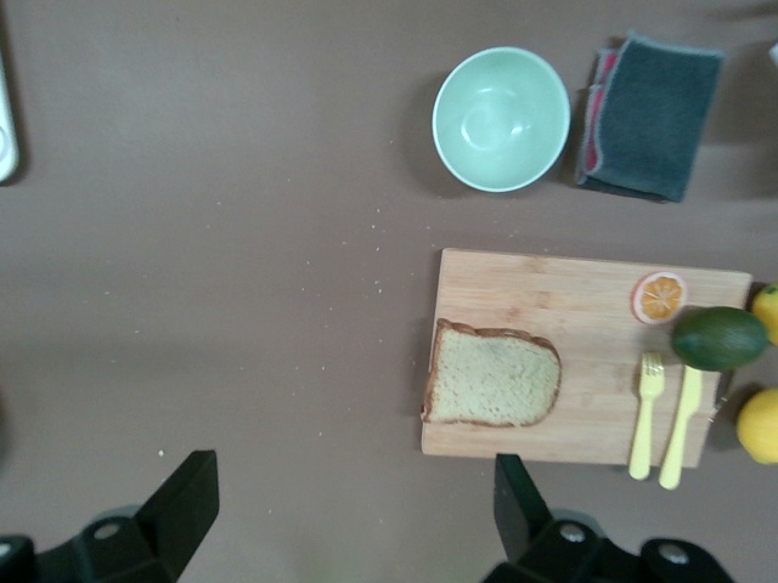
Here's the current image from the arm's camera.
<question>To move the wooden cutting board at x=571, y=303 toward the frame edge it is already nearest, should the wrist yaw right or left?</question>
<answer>left</answer>
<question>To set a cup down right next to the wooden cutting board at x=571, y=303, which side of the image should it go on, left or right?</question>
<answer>right</answer>
